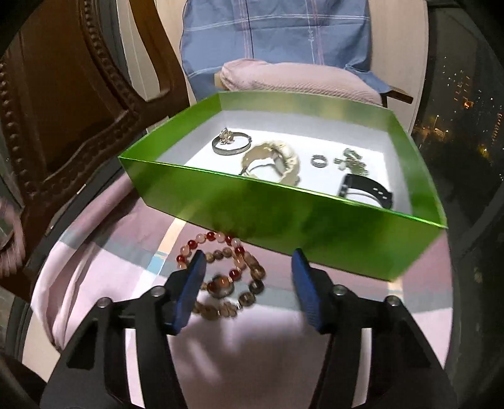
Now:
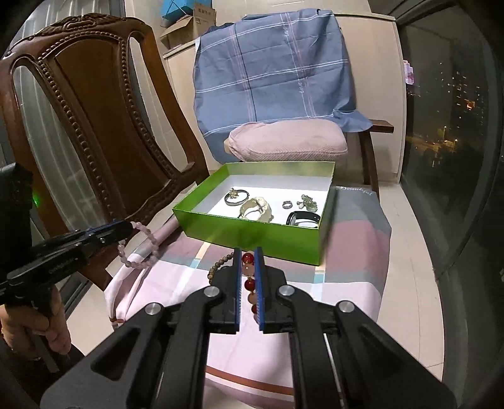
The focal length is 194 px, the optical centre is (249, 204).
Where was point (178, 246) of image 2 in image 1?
[131, 225]
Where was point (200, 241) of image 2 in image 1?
[168, 216]
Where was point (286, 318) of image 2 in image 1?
on the gripper
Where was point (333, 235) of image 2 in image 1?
hidden
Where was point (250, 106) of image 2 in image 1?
[248, 48]
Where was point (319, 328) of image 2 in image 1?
on the gripper
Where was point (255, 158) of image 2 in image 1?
[262, 91]
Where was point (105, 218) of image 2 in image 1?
[17, 183]
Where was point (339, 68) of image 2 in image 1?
[358, 24]
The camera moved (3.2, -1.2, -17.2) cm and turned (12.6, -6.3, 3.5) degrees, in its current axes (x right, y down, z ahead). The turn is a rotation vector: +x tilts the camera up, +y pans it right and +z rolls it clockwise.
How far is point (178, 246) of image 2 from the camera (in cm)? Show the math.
Same point in image 1: (131, 225)
Lens distortion: too large to triangulate
Depth ≈ 36.8 cm
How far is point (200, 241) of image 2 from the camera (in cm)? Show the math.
Same point in image 1: (168, 216)
Lens distortion: too large to triangulate
Depth ≈ 37.0 cm
